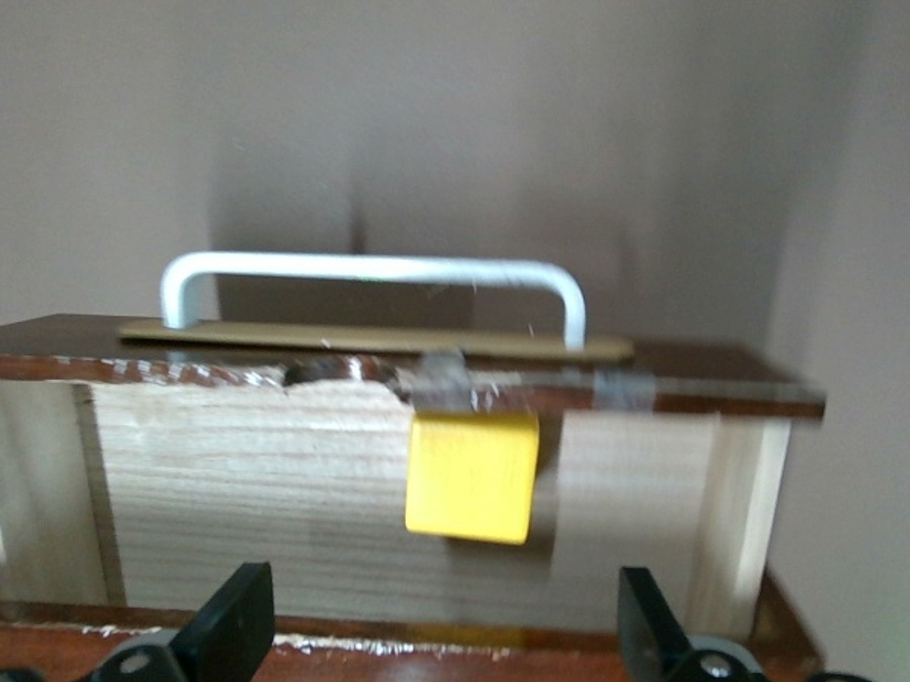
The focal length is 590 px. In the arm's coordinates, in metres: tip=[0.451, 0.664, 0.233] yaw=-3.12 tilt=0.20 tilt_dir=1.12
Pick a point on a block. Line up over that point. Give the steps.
Block: pixel (473, 476)
Spot straight below the gripper: (476, 471)
Error right in the image: about -0.001 m
Error up in the image: about -0.002 m
Image right, in the arm's axes = (cos(yaw), sin(yaw)) = (cos(-3.12), sin(-3.12)) = (-1.000, -0.022)
Image up, in the arm's axes = (-sin(yaw), cos(yaw)) = (0.022, -1.000)
Move = error right * image right + error up * image up = -0.001 * (-1.000, -0.022) + (-0.002) * (0.022, -1.000) = (0.001, 0.002) m
Goal = tip + move = (0.451, 0.664) + (0.001, 0.002) = (0.452, 0.666) m
Length of the move = sqrt(0.001^2 + 0.002^2) = 0.002 m
Lined up before moving (within 0.02 m)? 0.002 < 0.02, so yes
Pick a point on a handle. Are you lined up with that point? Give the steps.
Handle: pixel (372, 272)
Spot straight below the gripper: (476, 471)
Error right in the image: about -0.038 m
Error up in the image: about 0.075 m
Image right, in the arm's axes = (cos(yaw), sin(yaw)) = (cos(-3.12), sin(-3.12)) = (-1.000, -0.022)
Image up, in the arm's axes = (-sin(yaw), cos(yaw)) = (0.022, -1.000)
Move = error right * image right + error up * image up = -0.038 * (-1.000, -0.022) + 0.075 * (0.022, -1.000) = (0.040, -0.074) m
Goal = tip + move = (0.451, 0.664) + (0.040, -0.074) = (0.491, 0.590) m
Length of the move = sqrt(0.040^2 + (-0.074)^2) = 0.084 m
Lined up (within 0.02 m)? 0.084 >= 0.02, so no
